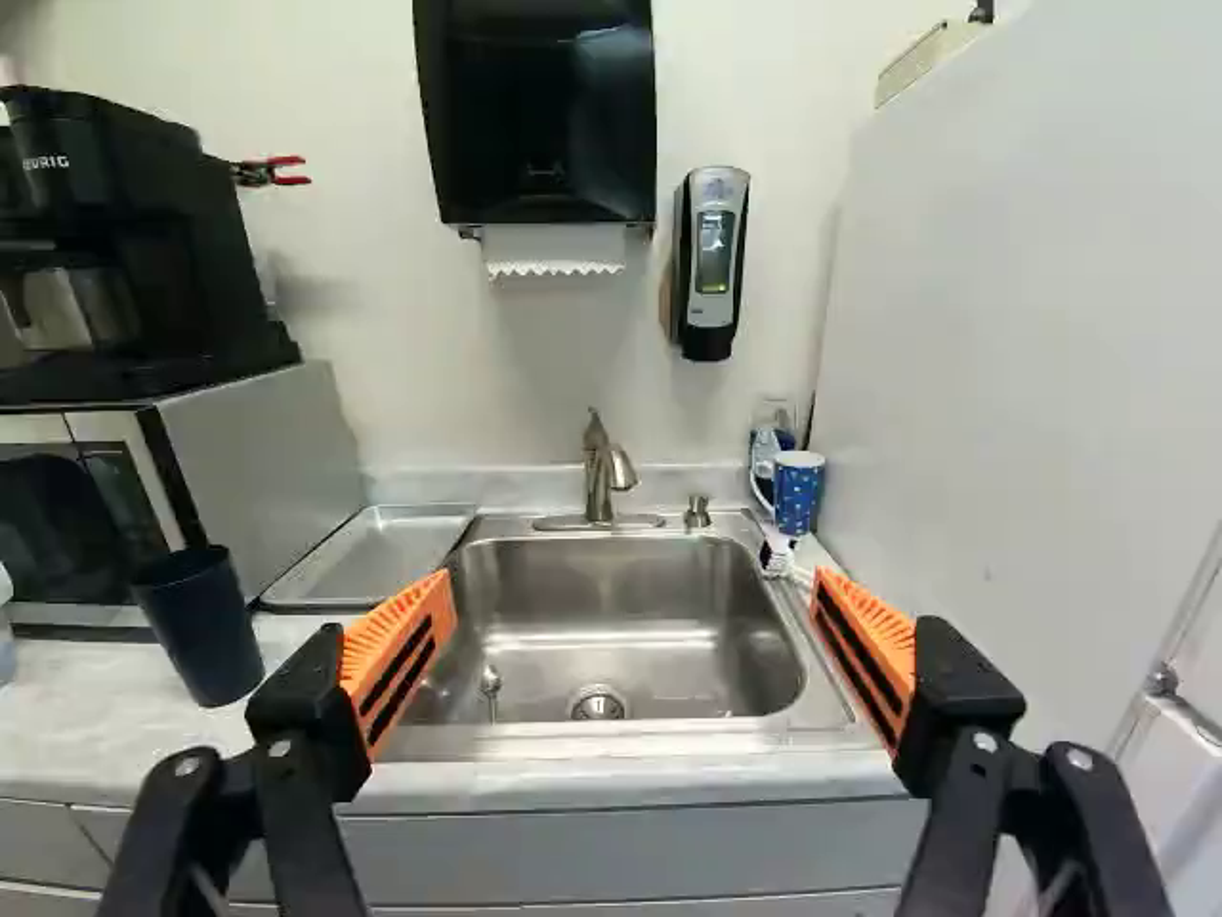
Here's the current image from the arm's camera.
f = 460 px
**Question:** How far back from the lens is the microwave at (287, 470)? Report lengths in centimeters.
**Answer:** approximately 71.0 cm

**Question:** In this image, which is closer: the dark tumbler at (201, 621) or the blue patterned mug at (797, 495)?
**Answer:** the dark tumbler

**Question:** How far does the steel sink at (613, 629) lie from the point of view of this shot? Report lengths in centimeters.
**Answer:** approximately 88.6 cm

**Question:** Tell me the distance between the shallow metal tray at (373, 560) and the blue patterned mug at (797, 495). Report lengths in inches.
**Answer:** approximately 29.3 in

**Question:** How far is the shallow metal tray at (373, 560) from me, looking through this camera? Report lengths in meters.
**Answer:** approximately 0.783 m

